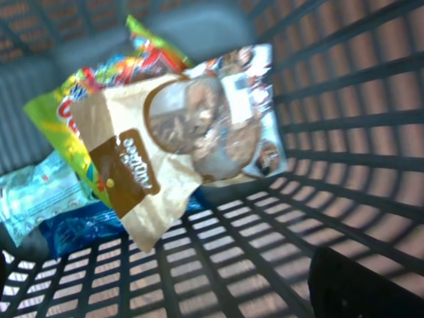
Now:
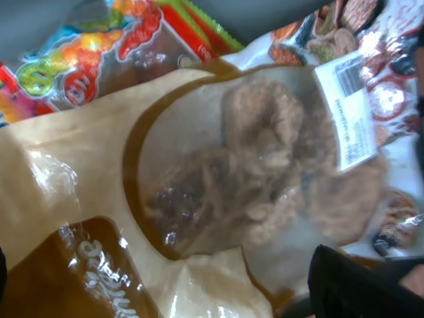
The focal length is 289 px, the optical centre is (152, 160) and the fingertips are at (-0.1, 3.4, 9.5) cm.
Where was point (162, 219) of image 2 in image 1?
[157, 134]
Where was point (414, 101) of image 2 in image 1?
[271, 96]
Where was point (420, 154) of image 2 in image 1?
[277, 122]
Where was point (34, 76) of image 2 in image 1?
[102, 74]
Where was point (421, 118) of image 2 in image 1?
[275, 105]
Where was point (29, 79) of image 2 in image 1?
[100, 75]
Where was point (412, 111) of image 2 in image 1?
[270, 100]
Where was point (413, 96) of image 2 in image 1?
[271, 93]
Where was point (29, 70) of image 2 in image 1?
[101, 71]
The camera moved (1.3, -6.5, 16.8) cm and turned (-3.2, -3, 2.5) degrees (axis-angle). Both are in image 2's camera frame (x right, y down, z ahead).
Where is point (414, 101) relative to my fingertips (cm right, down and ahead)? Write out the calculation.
Same point in image 1: (271, 96)
Lens distortion: small
With the camera's turn undone = (271, 96) rotated by (3.2, 3, -2.5) degrees = (288, 71)
Shift in x = 288 - 414 = -126 px
Pixels from centre = 288 - 152 = 136 px
Depth = (focal length * move right - pixels from centre * move ahead) / shift = (289 * 1.3 - 136 * 16.8) / (-126) = (375.7 - 2284.8) / (-126) = -1909.1 / (-126) = 15.2 cm
Right of the camera ~ 14.0 cm
Down from the camera ~ -3.1 cm
Offset = (right, down, depth) - fingertips = (14.0, -3.1, 15.2) - (-0.1, 3.4, 9.5) = (14.1, -6.5, 5.7) cm
Would the fingertips close on that exact spot? no
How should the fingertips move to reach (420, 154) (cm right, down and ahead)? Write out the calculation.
Same point in image 1: (277, 122)
Lens distortion: small
With the camera's turn undone = (277, 122) rotated by (3.2, 3, -2.5) degrees = (294, 98)
Shift in x = 294 - 420 = -126 px
Pixels from centre = 294 - 152 = 142 px
Depth = (focal length * move right - pixels from centre * move ahead) / shift = (289 * 1.3 - 142 * 16.8) / (-126) = (375.7 - 2385.6) / (-126) = -2009.9 / (-126) = 16.0 cm
Right of the camera ~ 15.1 cm
Down from the camera ~ -0.4 cm
Offset = (right, down, depth) - fingertips = (15.1, -0.4, 16.0) - (-0.1, 3.4, 9.5) = (15.2, -3.8, 6.5) cm
Would the fingertips close on that exact spot? no
